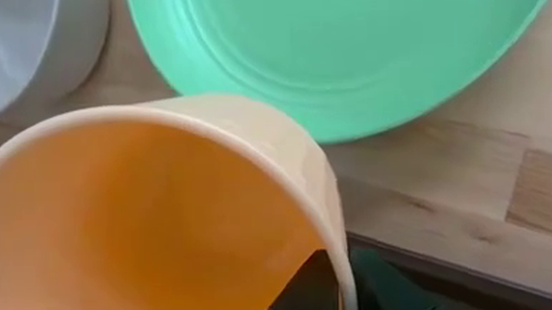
| measured depth of the spot at (357, 145) (m) | 0.265 |
| distant one of the spot at (144, 255), the spot at (342, 290) | spot at (144, 255) |
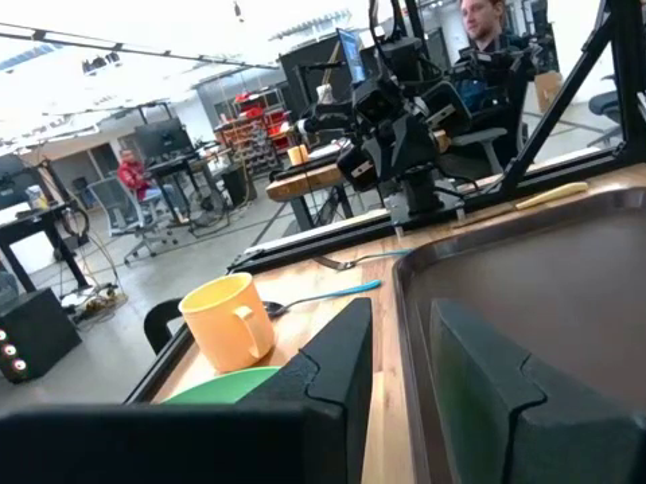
| measured depth of the spot at (537, 393) (m) | 0.059 |
| distant one of the spot at (139, 299), the spot at (584, 210) | spot at (139, 299) |
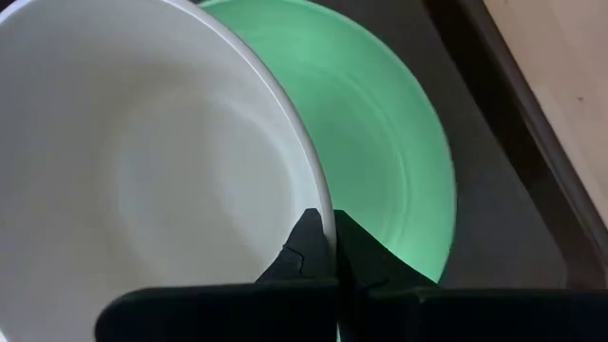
| measured depth of the spot at (121, 72) (m) | 0.136 |
| distant one of the spot at (284, 260), the spot at (172, 229) | spot at (172, 229) |
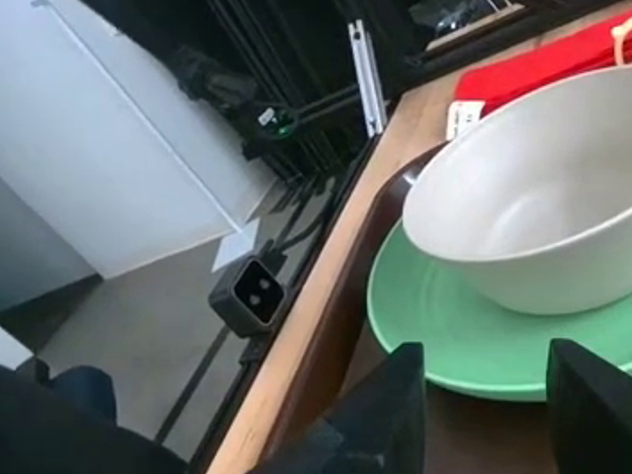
| measured depth of the spot at (45, 281) (m) | 3.928 |
| distant one of the spot at (273, 360), the spot at (169, 215) | spot at (169, 215) |
